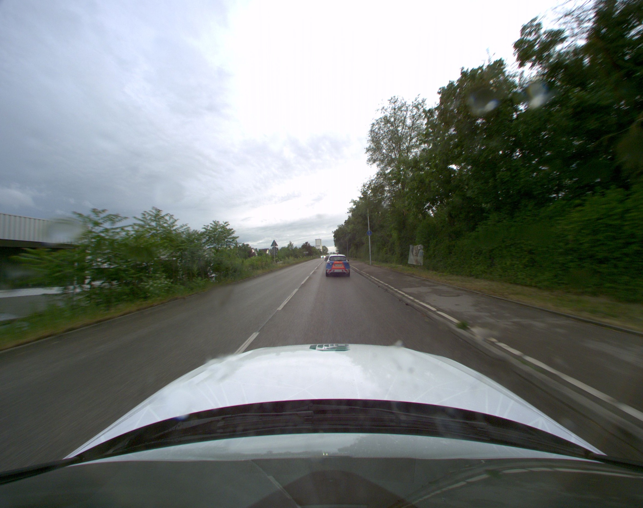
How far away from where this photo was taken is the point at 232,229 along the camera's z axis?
578 inches

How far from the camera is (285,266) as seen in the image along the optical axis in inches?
1146

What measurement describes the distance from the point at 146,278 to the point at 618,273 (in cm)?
1306

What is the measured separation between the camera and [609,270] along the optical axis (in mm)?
5655

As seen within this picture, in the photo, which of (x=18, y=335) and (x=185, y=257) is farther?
(x=185, y=257)

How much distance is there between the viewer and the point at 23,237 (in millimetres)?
13799

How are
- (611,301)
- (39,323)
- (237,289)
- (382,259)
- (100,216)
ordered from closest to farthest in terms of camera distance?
(39,323)
(611,301)
(100,216)
(237,289)
(382,259)

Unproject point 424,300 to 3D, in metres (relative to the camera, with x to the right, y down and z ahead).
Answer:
(2.93, 1.42, 7.19)

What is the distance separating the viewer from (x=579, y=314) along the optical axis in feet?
15.6

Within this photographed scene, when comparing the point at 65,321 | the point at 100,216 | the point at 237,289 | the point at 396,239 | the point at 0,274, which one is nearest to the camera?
the point at 65,321

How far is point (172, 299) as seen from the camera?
26.8ft

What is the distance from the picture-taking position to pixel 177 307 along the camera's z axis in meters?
7.57

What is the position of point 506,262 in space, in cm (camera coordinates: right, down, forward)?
(675, 36, 901)

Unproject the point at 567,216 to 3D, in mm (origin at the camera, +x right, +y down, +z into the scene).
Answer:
(6674, -978, 6649)

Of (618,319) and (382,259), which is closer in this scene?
(618,319)

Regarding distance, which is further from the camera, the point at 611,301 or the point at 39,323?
the point at 611,301

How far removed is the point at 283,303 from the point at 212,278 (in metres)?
7.92

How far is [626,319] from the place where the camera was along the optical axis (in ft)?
14.1

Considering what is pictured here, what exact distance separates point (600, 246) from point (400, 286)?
19.6 ft

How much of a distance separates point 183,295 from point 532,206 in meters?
12.8

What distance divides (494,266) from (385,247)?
21582 millimetres

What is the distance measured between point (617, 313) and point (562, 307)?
2.56 feet

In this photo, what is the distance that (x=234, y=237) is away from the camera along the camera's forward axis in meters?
14.6
